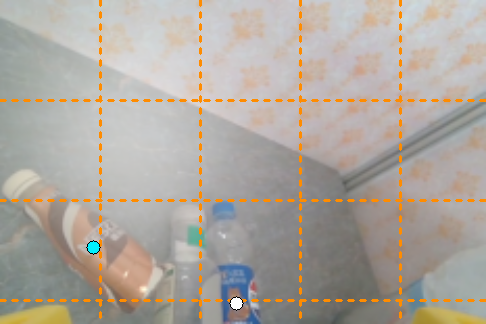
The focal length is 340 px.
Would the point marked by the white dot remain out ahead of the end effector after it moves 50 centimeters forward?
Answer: no
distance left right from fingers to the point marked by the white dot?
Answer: left by 0.4 centimeters
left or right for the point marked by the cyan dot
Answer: left
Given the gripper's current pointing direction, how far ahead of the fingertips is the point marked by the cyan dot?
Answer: 17.4 centimeters
